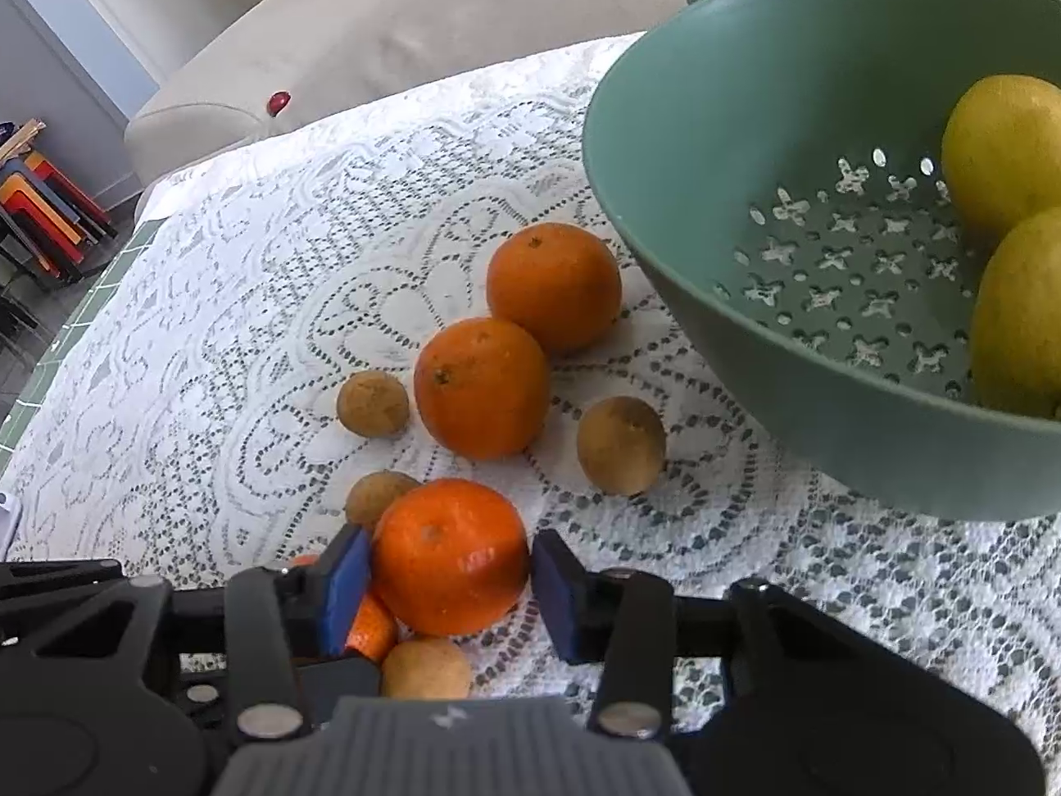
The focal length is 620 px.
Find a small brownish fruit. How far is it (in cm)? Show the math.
Pixel: (622, 432)
Edge pixels: (621, 397), (621, 494)
Apparent size = 494 − 397 = 97 px
Real size ≈ 2.7 cm
Depth = focal length × real size ÷ apparent size = 620 × 2.7 ÷ 97 = 17.3 cm
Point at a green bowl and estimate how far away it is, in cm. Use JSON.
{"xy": [763, 139], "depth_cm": 18.8}
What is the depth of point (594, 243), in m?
0.195
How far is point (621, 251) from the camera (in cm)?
23.4
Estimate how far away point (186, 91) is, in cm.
73.6
